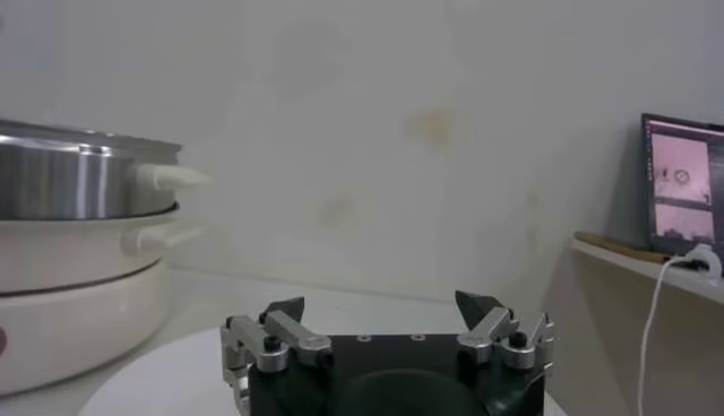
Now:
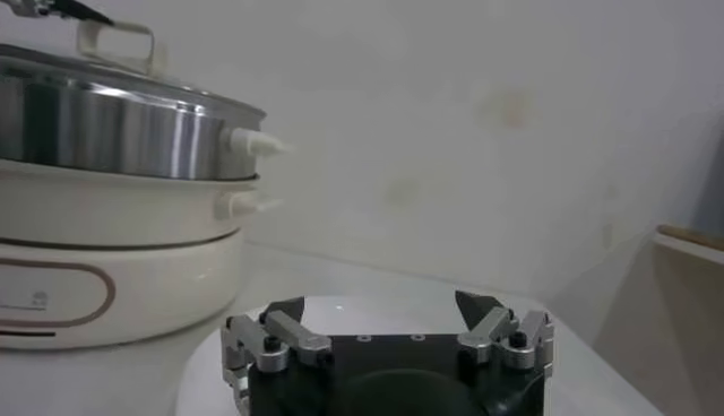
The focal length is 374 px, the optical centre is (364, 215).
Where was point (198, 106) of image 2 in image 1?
[104, 148]
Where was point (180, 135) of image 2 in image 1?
[85, 176]
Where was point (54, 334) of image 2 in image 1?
out of view
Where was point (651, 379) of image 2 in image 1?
[578, 375]
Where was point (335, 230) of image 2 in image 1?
[275, 252]
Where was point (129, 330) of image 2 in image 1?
[34, 374]
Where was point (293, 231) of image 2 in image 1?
[233, 255]
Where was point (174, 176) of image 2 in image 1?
[81, 217]
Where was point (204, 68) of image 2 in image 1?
[135, 96]
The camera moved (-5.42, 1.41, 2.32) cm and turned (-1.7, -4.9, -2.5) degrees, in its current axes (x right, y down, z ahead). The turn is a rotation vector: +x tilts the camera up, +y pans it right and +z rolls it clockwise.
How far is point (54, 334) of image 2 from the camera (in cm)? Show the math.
Same point in image 1: out of view, so can't triangulate
Estimated depth ≈ 27.8 cm
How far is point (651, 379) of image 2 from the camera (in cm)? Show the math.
Same point in image 1: (578, 375)
Lens distortion: small
With the camera's turn undone = (578, 375) rotated by (1.7, 4.9, 2.5) degrees = (612, 380)
Shift in x = 612 - 651 = -39 px
Pixels from centre = 612 - 364 = 248 px
Depth = (focal length · move right - pixels from centre · move ahead) / shift = (374 · (-5.42) - 248 · 2.32) / (-39) = (-2027.08 - 575.36) / (-39) = -2602.44 / (-39) = 66.7 cm
